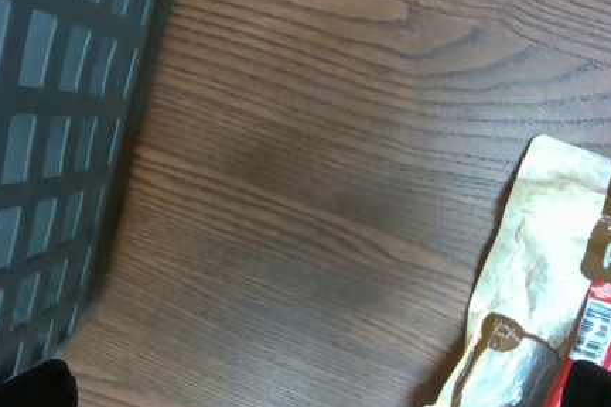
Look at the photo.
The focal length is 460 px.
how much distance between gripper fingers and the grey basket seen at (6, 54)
0.134 m
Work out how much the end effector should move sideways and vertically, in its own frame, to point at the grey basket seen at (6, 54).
left: 0.093 m, up: 0.058 m
